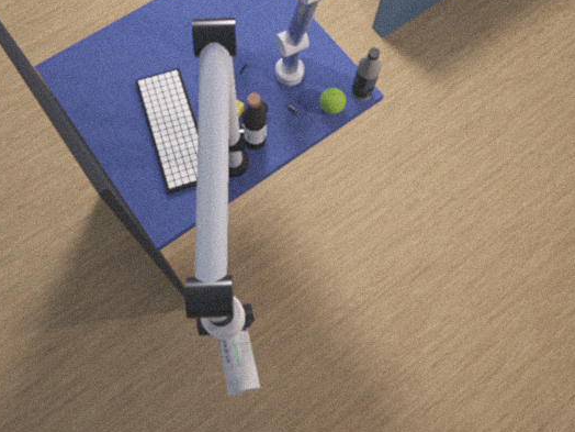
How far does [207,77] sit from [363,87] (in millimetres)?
733

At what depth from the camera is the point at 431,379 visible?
7.349 feet

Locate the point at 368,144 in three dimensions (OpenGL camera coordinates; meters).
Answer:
(0.367, 0.327, -2.529)

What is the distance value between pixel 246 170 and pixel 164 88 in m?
0.339

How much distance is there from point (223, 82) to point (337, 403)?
5.433ft

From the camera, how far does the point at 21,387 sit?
216.4 cm

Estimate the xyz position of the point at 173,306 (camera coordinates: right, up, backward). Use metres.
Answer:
(-0.464, -0.365, -2.279)

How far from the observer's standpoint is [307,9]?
1.194 metres

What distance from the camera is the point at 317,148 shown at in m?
2.513

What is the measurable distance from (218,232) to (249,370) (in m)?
0.324

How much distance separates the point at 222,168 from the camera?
842 millimetres

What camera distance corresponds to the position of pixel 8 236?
2.333 m

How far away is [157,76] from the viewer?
1545 mm

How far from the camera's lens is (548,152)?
255.4 cm

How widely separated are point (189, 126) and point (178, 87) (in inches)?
5.12

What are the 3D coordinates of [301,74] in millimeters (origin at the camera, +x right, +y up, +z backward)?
(38, 400, -1544)

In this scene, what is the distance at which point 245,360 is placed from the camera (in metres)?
1.031
